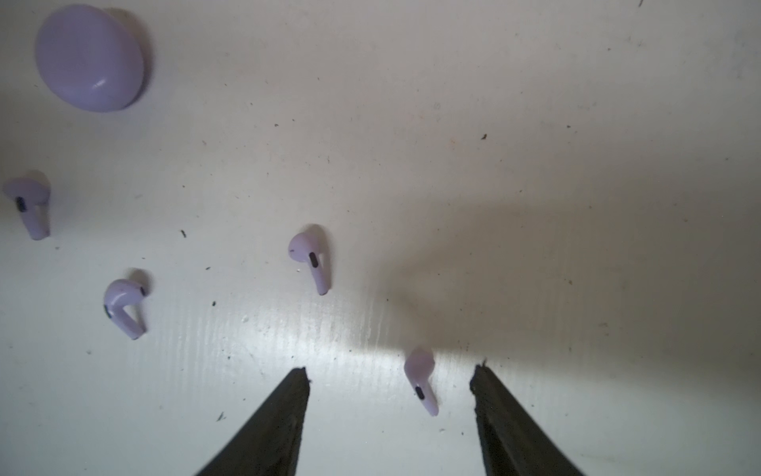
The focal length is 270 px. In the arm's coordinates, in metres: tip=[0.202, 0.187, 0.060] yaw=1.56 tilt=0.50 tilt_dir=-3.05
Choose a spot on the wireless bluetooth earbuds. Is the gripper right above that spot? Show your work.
Wireless bluetooth earbuds: at (420, 379)
Spot straight below the gripper: (392, 332)
Gap right in the image ≈ 0.015 m
Gap up in the image ≈ -0.020 m
Image right, in the arm's axes = (cos(yaw), sin(yaw)) = (cos(1.56), sin(1.56)) = (0.011, 1.000)
Image up, in the arm's axes = (-sin(yaw), cos(yaw)) = (-1.000, 0.011)
Move = gap right × image right + gap up × image up = 0.015 × (0.011, 1.000) + (-0.020) × (-1.000, 0.011) = (0.020, 0.015) m
New position = tip + move = (0.202, 0.187) + (0.020, 0.015) = (0.222, 0.202) m
Distance to move = √(0.020² + 0.015²) = 0.025 m
Lined up (within 0.02 m)? 0.025 ≥ 0.02, so no
